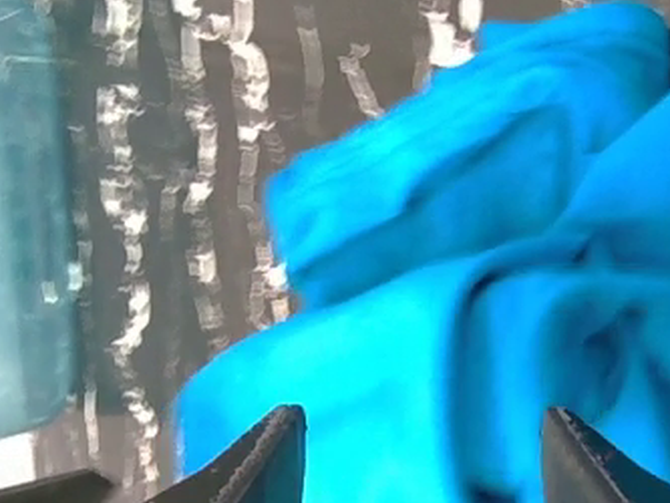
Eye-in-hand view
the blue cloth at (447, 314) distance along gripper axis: 3cm
